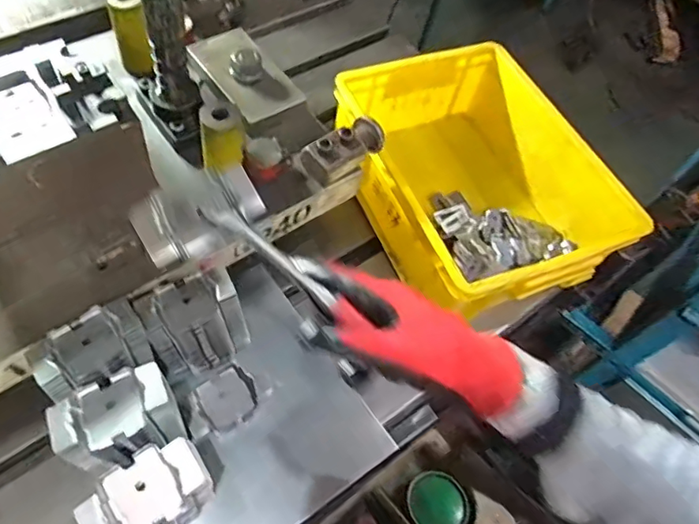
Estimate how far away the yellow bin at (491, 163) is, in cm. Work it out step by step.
Endpoints: (389, 62), (556, 287)
True size ~ 37.0 cm
Size in pixels = sqrt((556 - 389)**2 + (287 - 62)**2) = 280 px
Focal length ~ 530 px
Depth = focal length * true size / size in pixels = 530 * 37.0 / 280 = 70.0 cm
